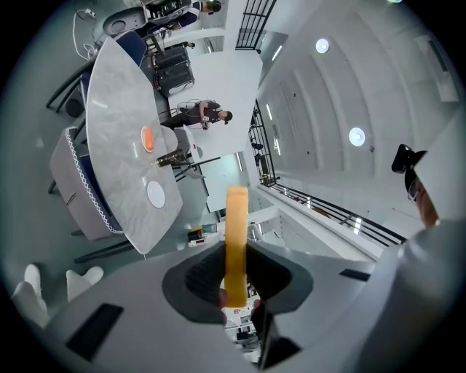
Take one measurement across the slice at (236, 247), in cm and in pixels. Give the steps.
True span ≈ 2.0 cm
Edges: (225, 247), (246, 247)
Span in the image = 246 - 225 = 21 px
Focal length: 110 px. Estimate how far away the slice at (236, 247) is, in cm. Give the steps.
Distance from the camera = focal length * true span / span in the image = 110 * 2.0 / 21 = 10.5 cm
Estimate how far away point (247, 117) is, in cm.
308.1
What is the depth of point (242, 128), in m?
3.136
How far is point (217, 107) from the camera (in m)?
2.005
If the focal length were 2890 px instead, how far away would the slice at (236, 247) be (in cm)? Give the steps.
Distance from the camera = focal length * true span / span in the image = 2890 * 2.0 / 21 = 275.2 cm
